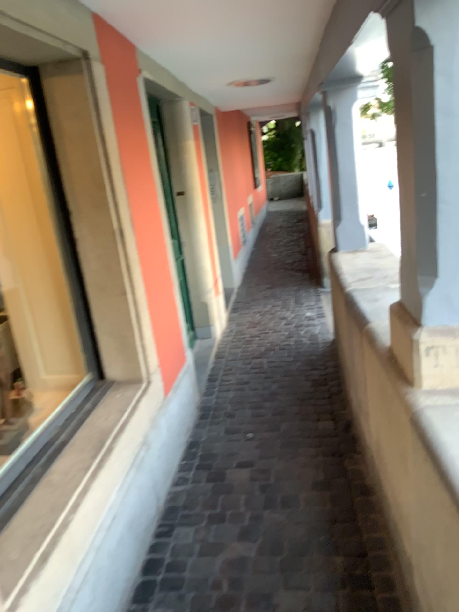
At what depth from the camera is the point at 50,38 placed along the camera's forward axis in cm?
168

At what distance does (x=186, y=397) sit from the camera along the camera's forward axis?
2.96 m

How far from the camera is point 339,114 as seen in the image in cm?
337

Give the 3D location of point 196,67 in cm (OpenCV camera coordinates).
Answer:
(-22, -154, 329)

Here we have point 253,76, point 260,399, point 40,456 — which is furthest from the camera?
point 253,76

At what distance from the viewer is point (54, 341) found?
242 centimetres

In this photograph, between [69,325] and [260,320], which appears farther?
[260,320]

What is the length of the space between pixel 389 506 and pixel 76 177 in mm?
1747

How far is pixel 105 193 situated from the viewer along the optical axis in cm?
210

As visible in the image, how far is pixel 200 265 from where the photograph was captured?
4.23 m

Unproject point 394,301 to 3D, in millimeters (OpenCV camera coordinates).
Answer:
(704, -13, 2170)

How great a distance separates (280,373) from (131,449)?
1699 millimetres

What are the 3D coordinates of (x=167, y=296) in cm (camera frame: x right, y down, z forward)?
(-35, -4, 280)

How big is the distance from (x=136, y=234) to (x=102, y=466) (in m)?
1.05

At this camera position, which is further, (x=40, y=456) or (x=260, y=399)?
(x=260, y=399)

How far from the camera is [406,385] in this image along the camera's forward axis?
153 centimetres

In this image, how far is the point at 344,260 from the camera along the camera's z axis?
330 cm

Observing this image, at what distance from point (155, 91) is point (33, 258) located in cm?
178

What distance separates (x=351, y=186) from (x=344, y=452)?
186 cm

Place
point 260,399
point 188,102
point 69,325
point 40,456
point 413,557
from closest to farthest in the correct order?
point 413,557 → point 40,456 → point 69,325 → point 260,399 → point 188,102

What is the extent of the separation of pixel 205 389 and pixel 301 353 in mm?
856

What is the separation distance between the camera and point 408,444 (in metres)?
1.42

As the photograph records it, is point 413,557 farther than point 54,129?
No
